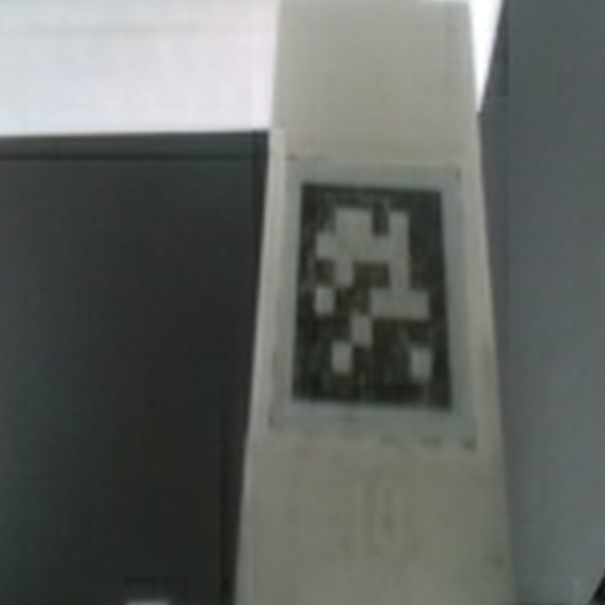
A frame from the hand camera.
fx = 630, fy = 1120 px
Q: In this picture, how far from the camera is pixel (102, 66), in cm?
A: 17 cm
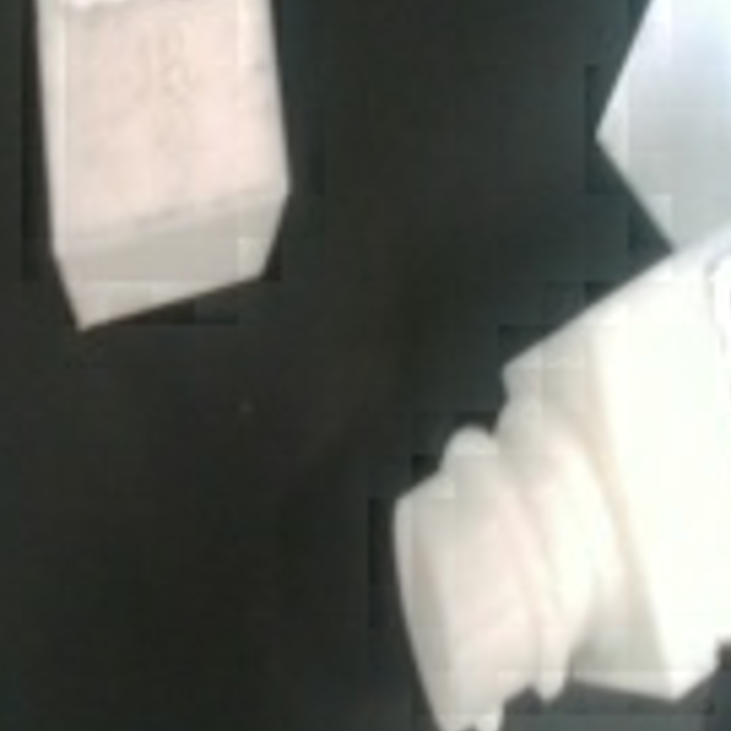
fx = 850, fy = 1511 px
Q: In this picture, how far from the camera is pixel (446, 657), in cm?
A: 12 cm
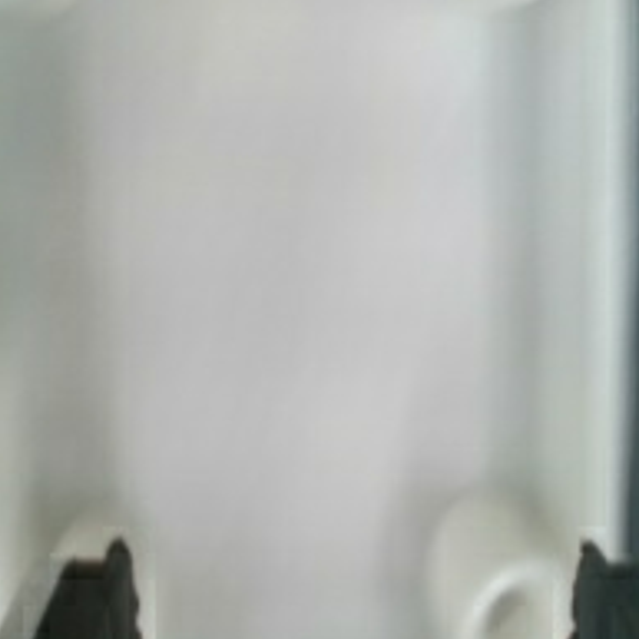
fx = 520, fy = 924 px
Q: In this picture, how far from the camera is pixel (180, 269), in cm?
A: 15 cm
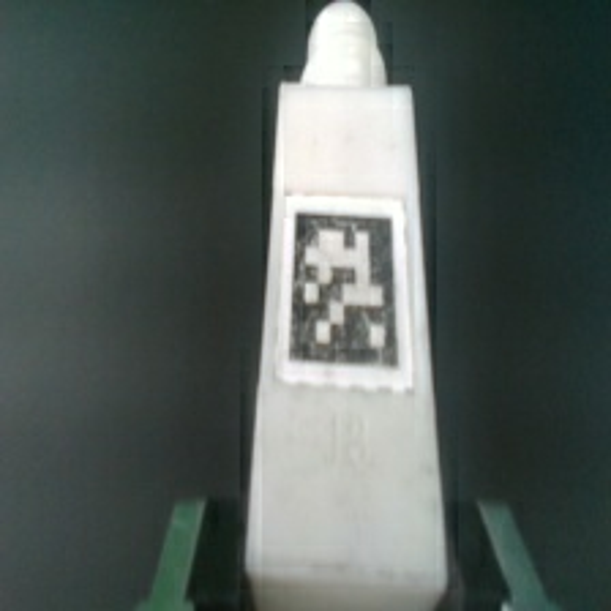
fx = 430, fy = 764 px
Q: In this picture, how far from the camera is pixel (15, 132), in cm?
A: 14 cm
